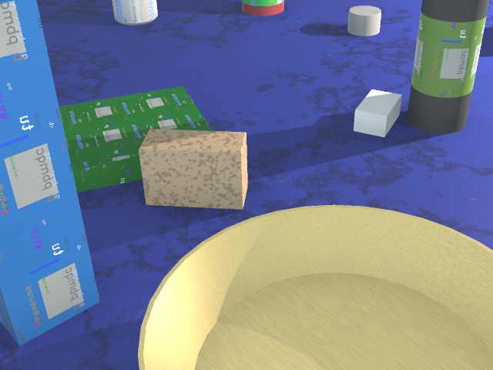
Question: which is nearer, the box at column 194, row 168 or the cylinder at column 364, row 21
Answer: The box

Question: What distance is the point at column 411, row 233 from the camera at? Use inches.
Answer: Around 17.0 in

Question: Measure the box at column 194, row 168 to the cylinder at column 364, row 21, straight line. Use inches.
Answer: Around 18.0 in

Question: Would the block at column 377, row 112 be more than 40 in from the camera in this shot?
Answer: No

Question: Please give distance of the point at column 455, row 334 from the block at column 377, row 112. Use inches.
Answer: Around 10.9 in

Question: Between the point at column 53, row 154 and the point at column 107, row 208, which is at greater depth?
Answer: The point at column 107, row 208

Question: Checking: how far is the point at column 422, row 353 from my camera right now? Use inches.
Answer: Around 15.1 in

